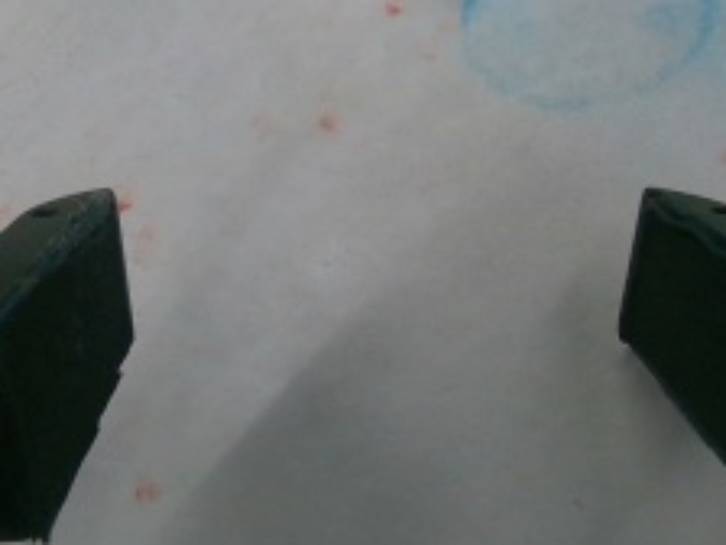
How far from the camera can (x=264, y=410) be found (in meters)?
0.117

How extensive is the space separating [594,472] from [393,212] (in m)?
0.054

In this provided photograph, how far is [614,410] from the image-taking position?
10.4cm

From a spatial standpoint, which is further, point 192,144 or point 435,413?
point 192,144

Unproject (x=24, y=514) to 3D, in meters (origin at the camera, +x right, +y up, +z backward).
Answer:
(-0.037, -0.026, -0.075)

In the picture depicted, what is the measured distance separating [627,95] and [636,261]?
0.145 ft

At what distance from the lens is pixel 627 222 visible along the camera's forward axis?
11.5 centimetres

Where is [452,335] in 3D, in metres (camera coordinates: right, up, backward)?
(0.014, -0.010, -0.115)

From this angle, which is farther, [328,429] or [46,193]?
[46,193]

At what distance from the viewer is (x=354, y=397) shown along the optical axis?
114 mm

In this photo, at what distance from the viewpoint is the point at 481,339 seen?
0.113 meters

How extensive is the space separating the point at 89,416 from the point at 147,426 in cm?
3.2

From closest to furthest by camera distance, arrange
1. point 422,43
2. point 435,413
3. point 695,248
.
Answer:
point 695,248, point 435,413, point 422,43

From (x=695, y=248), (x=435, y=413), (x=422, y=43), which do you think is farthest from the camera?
(x=422, y=43)

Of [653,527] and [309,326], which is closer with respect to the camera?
[653,527]

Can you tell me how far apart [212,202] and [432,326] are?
0.051 meters

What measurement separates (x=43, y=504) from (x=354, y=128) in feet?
0.285

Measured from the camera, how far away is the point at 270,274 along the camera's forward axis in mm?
128

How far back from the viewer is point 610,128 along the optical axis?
12.3cm

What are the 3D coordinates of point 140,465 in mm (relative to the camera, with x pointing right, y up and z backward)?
(-38, -33, -119)

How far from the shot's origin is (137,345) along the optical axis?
129 mm

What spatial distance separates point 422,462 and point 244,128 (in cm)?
7.6

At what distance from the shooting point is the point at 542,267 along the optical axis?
0.115 meters
